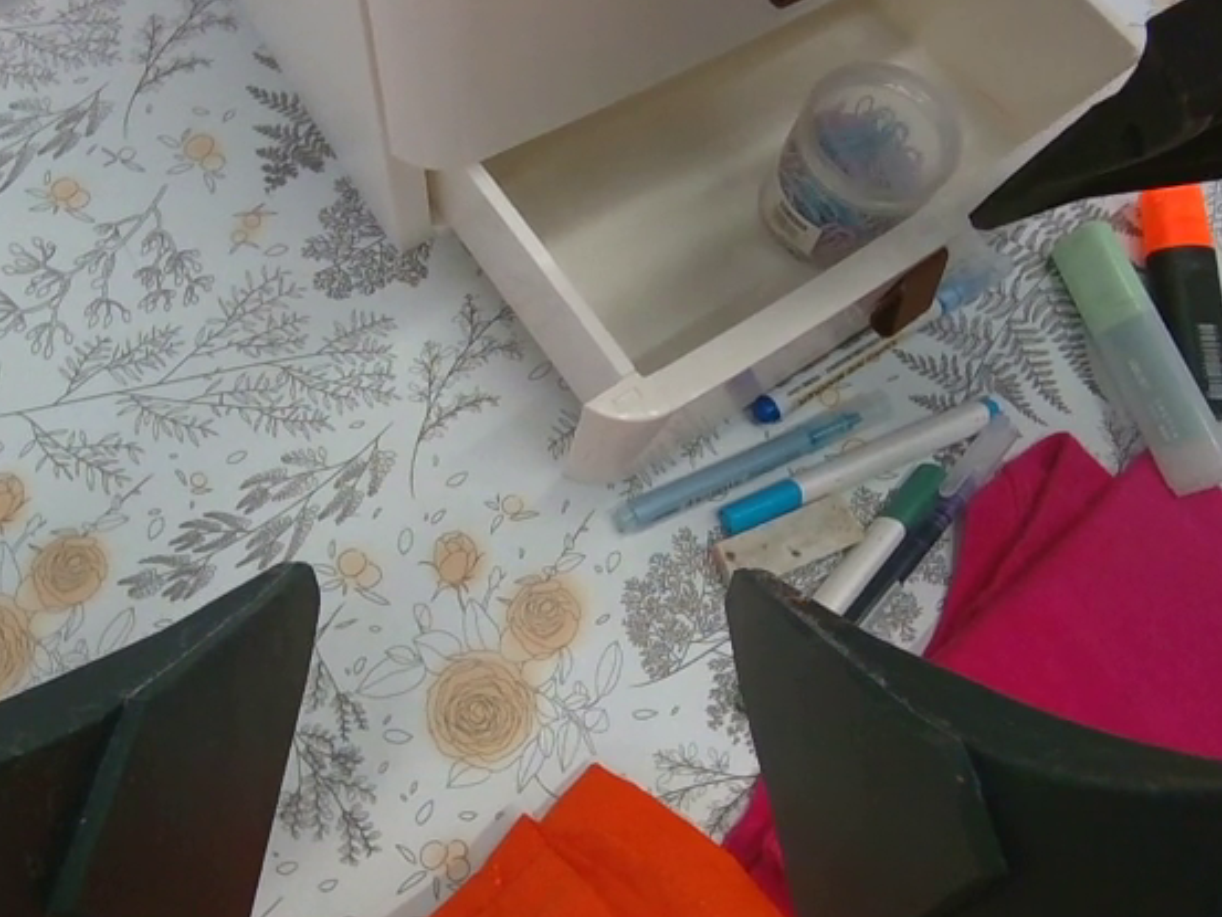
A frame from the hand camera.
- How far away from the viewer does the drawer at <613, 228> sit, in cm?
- The depth is 36.6 cm.
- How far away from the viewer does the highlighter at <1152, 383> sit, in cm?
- The depth is 33.7 cm.
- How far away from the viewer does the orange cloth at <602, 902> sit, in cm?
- The depth is 26.6 cm.
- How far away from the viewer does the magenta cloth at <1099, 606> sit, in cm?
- The depth is 31.6 cm.
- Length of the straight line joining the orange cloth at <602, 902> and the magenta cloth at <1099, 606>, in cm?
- About 21.2 cm.
